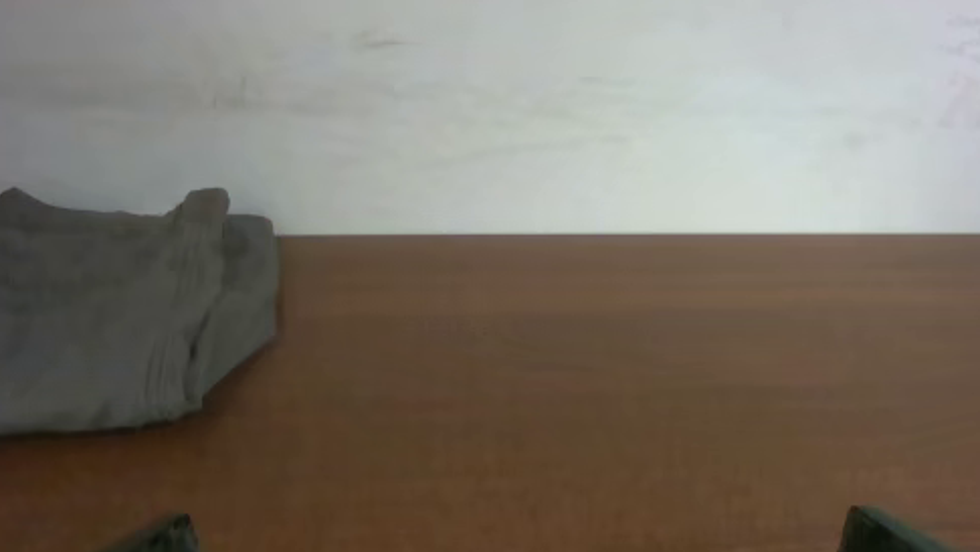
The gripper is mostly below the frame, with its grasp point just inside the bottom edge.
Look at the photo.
Operator: Is the grey cloth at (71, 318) within a radius of 30 cm around the gripper fingertips? Return a boolean.
Robot: false
